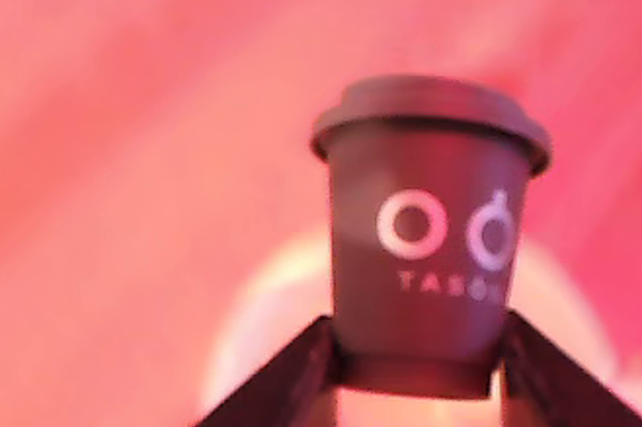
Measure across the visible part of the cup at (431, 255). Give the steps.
Physical span ≈ 4.1 cm
Edges: (431, 78), (431, 396)
Span in the image = 396 − 78 = 318 px
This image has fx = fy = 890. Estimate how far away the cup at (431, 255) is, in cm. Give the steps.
Distance from the camera = focal length × physical span ÷ span in the image = 890 × 4.1 ÷ 318 = 11.5 cm
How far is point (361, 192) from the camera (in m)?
0.12
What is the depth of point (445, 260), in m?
0.11
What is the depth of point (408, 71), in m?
0.32
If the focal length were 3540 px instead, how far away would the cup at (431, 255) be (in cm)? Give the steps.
Distance from the camera = focal length × physical span ÷ span in the image = 3540 × 4.1 ÷ 318 = 45.6 cm
